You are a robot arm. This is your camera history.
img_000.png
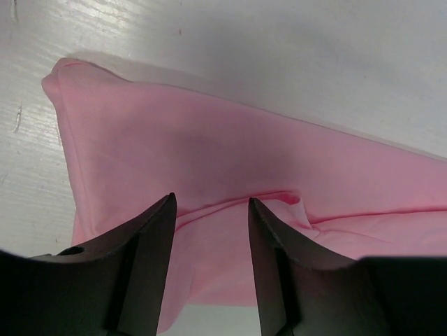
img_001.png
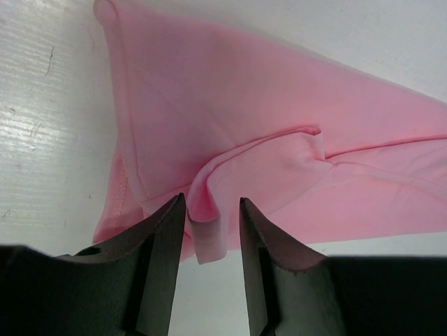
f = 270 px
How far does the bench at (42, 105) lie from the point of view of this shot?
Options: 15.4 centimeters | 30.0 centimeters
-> 15.4 centimeters
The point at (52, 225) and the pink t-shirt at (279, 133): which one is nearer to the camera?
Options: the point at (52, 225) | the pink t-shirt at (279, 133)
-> the point at (52, 225)
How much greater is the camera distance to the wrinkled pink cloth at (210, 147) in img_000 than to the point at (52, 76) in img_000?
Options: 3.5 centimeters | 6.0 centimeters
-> 3.5 centimeters
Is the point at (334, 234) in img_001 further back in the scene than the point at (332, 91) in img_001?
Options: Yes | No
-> Yes
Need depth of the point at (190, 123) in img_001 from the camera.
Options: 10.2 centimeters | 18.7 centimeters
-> 18.7 centimeters
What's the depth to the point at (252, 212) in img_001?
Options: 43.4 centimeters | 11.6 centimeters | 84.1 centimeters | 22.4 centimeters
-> 11.6 centimeters
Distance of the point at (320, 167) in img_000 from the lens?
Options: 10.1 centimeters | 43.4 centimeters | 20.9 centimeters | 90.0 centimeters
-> 20.9 centimeters
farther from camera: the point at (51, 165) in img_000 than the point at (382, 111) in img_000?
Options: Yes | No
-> No
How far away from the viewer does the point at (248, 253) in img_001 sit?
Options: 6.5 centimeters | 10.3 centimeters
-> 10.3 centimeters
